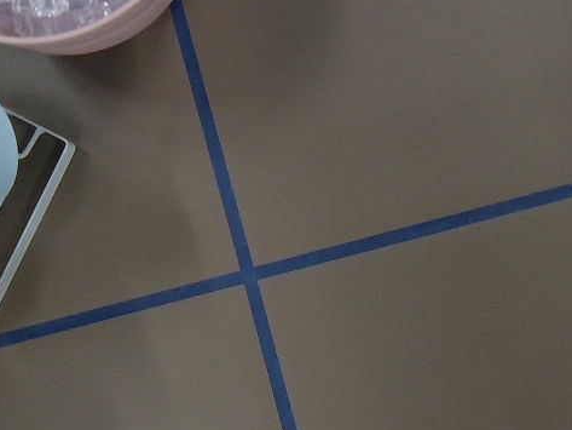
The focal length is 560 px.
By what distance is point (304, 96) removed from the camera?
409 mm

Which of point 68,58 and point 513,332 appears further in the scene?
point 68,58

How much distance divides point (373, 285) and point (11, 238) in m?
0.264

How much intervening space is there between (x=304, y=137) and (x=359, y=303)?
124mm

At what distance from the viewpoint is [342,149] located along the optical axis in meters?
0.405

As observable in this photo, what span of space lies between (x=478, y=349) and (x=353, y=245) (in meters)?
0.112

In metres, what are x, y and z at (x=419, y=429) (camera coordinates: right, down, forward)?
(0.093, 0.149, 0.387)

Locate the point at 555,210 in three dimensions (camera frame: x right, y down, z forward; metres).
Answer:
(0.187, -0.003, 0.397)

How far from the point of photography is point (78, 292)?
403 mm

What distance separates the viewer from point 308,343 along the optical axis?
395 mm

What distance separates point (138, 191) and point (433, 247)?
0.214 m

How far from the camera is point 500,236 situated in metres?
0.396

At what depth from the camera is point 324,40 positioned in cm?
41.2

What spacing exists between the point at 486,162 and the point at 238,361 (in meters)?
0.223

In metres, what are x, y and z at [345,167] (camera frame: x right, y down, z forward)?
(0.042, -0.033, 0.404)

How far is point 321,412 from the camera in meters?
0.390

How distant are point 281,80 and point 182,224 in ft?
0.413

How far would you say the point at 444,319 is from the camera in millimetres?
393

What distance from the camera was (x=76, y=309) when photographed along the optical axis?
0.402 m
